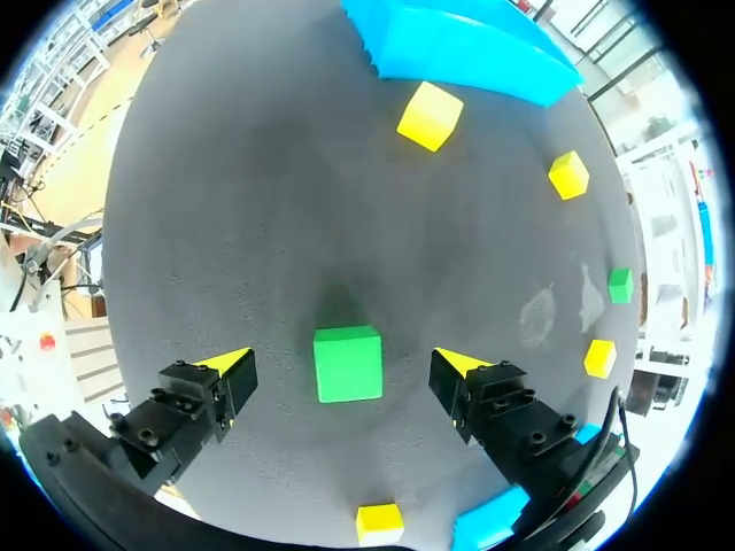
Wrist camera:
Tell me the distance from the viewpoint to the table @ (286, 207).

The depth is 13 centimeters.

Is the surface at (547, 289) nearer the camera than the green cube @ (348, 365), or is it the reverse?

It looks like the green cube @ (348, 365) is nearer.

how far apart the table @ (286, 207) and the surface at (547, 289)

Roughly 19 centimeters.

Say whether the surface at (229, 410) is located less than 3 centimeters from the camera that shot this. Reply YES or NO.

NO.

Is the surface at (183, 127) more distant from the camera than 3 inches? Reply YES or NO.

YES.

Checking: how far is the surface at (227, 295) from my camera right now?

Close to 12 centimeters.

